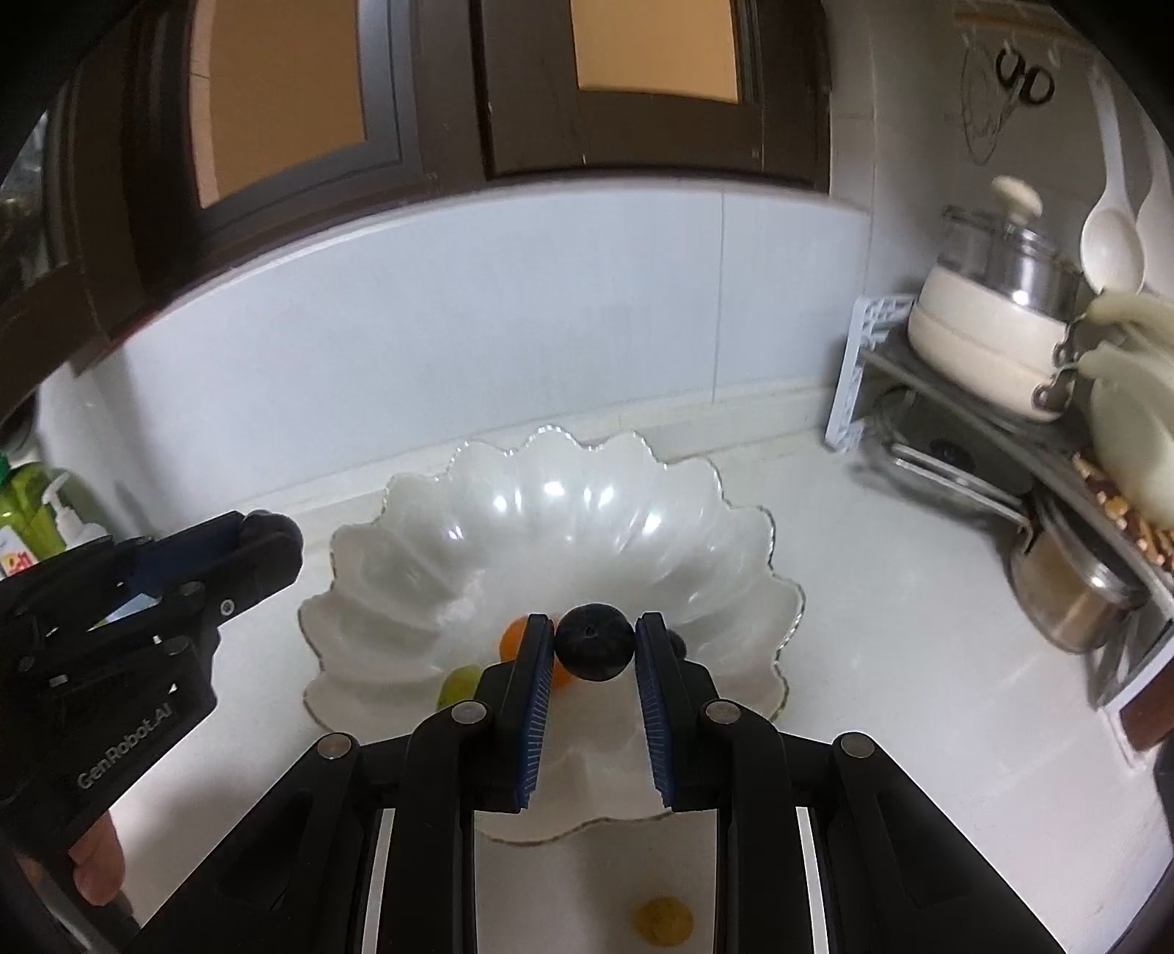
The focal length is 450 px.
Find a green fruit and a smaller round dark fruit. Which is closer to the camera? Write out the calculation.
Green fruit: pixel (461, 685), depth ≈ 20.5 cm
Smaller round dark fruit: pixel (593, 650), depth ≈ 11.4 cm
Depths: 11.4 < 20.5
Closer to the camera: smaller round dark fruit
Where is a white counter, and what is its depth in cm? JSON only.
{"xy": [881, 661], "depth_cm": 24.7}
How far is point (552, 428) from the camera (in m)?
0.344
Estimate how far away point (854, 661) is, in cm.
25.1
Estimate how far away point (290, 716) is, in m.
0.236
